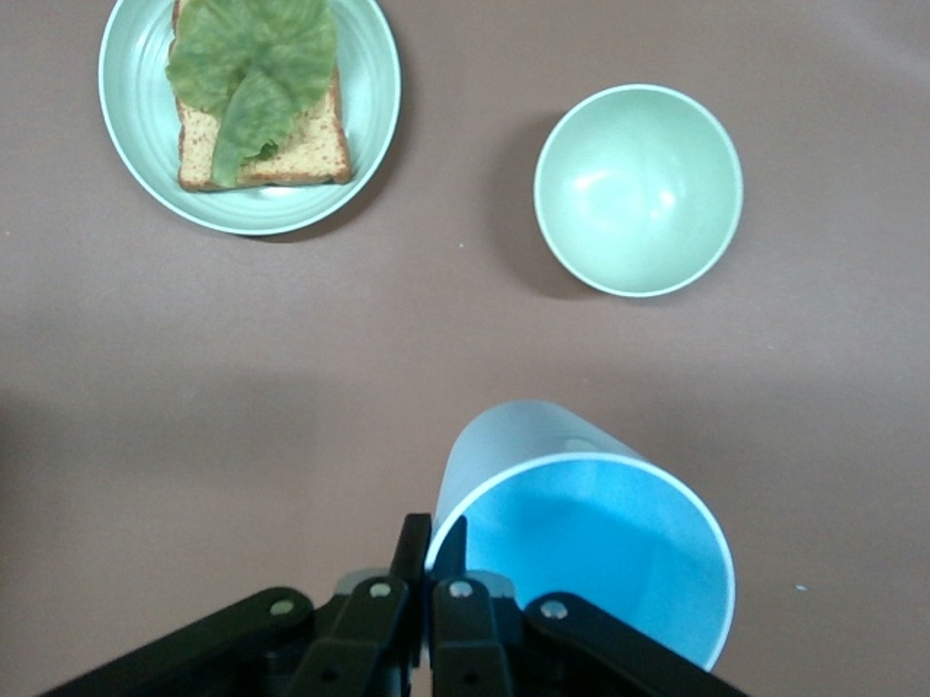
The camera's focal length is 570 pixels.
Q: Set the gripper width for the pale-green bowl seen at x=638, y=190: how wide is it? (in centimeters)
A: Close to 13.5 cm.
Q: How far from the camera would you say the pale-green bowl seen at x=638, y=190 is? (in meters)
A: About 0.403 m.
